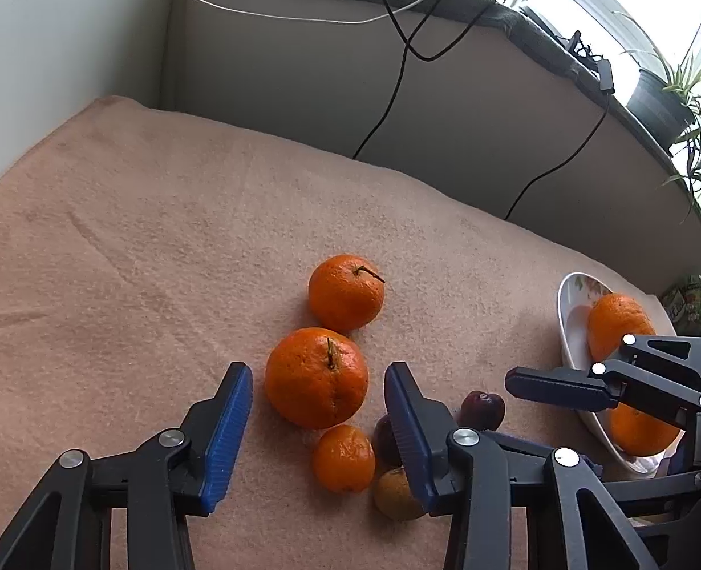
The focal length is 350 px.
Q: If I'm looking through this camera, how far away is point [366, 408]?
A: approx. 15.5 cm
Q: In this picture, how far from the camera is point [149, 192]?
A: approx. 17.8 cm
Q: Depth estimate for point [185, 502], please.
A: approx. 6.0 cm
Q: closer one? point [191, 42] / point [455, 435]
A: point [455, 435]
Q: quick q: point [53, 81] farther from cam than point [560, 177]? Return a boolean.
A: false
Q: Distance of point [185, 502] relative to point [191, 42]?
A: approx. 43.0 cm
